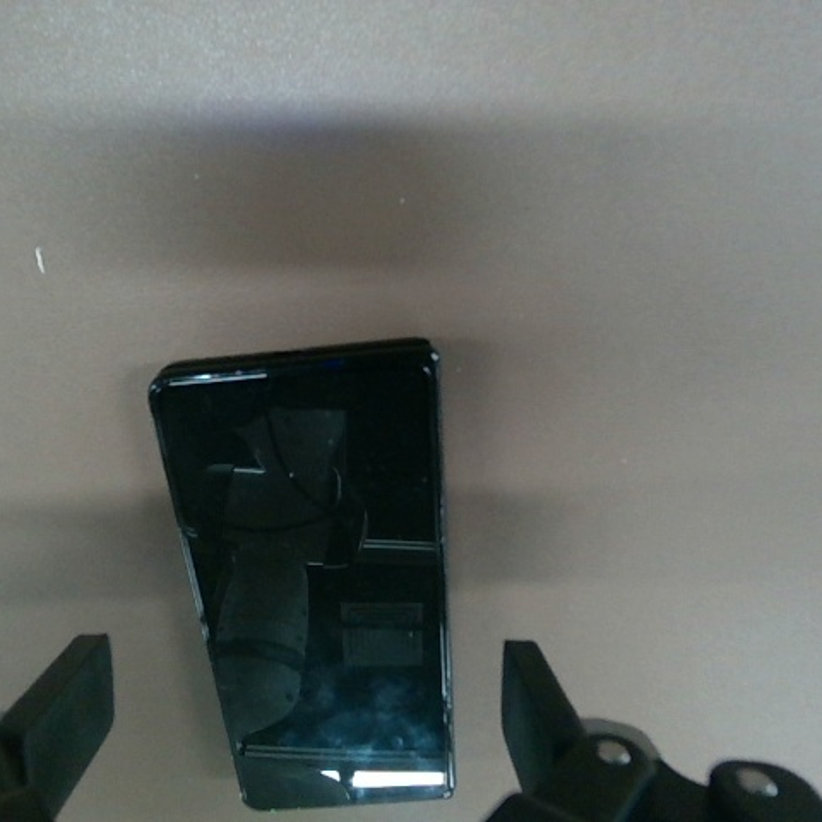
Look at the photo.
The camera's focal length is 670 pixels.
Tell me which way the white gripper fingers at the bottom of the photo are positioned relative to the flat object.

The gripper fingers are black, not white, and they are on either side of the object's lower end.

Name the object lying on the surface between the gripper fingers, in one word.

Phone

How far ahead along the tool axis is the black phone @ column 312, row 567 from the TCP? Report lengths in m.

0.021

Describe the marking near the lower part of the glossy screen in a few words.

cloudy, bluish-white smudges

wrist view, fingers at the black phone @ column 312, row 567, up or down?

up

